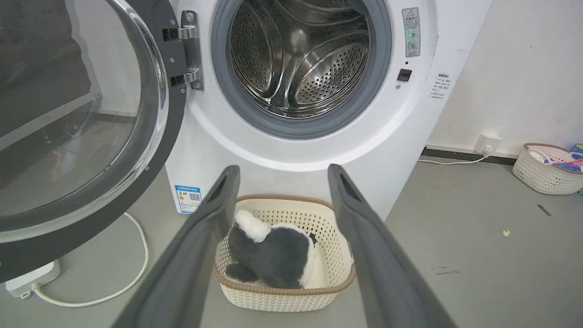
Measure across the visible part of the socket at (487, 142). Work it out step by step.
Actual size: about 10.2 cm
Edges: (482, 153), (492, 134)
Size in pixels = sqrt((492 - 482)^2 + (153 - 134)^2) = 21 px
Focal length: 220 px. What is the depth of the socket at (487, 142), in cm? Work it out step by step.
Distance = focal length * actual size / size in pixels = 220 * 10.2 / 21 = 106.9 cm
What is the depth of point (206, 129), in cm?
48.9
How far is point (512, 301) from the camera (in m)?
0.548
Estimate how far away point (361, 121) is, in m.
0.480
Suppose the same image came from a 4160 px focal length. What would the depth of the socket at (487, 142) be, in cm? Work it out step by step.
Distance = focal length * actual size / size in pixels = 4160 * 10.2 / 21 = 2020.6 cm
